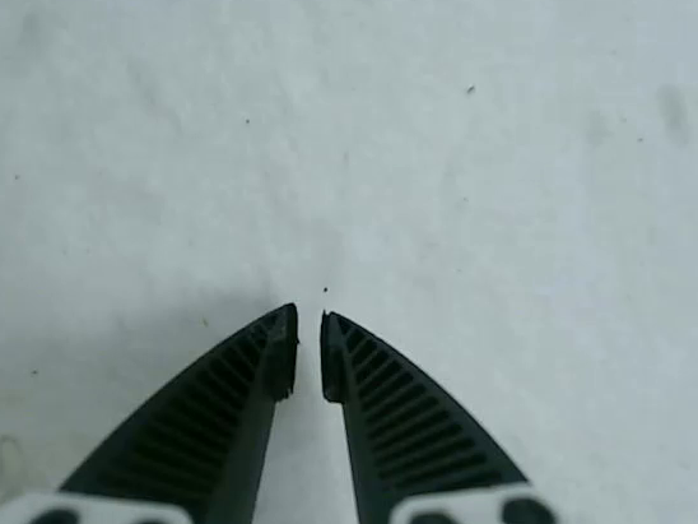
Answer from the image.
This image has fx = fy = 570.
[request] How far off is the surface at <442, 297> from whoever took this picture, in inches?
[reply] 7.4in.
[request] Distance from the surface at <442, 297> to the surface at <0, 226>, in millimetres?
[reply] 135mm.
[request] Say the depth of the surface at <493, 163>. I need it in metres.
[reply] 0.199m.
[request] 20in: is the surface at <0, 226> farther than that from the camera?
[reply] No.
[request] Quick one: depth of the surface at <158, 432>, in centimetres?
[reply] 9.7cm.
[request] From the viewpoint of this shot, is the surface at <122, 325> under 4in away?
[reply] No.
